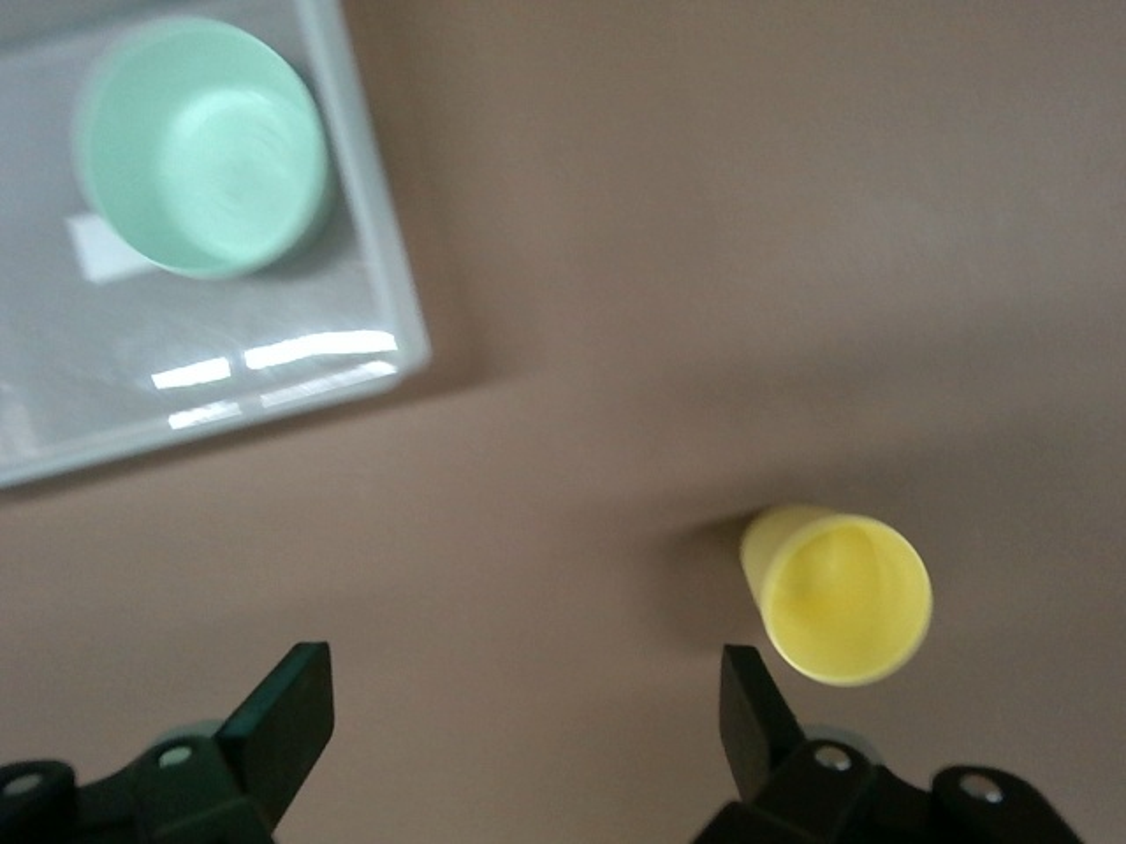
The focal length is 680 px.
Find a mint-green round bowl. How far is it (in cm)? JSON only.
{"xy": [201, 150], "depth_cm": 37.1}
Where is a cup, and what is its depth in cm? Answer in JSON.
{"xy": [838, 584], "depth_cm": 37.1}
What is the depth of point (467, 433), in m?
0.383
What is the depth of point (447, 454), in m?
0.384
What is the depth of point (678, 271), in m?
0.373
